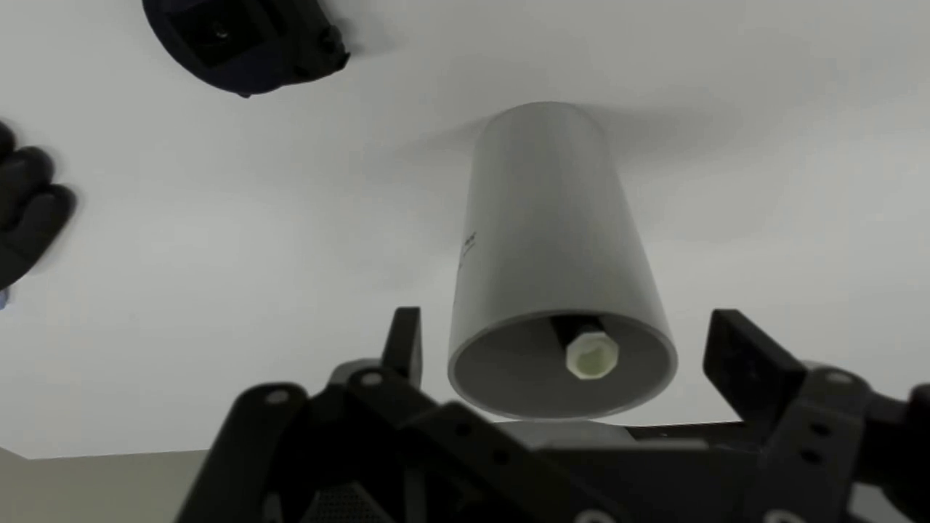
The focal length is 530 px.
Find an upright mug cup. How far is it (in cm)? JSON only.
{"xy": [545, 232], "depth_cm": 19.7}
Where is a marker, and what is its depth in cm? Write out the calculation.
Pixel: (592, 354)
Opposite edges: (578, 315), (599, 379)
Span in the image = √((599 - 578)² + (379 - 315)²) = 67 px
Actual span ≈ 2.1 cm
Distance = focal length · actual span / span in the image = 530 · 2.1 / 67 = 16.6 cm
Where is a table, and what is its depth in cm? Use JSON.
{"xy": [290, 349], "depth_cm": 44.4}
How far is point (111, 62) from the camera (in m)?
0.25
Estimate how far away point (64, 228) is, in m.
0.34
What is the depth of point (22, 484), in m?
0.86
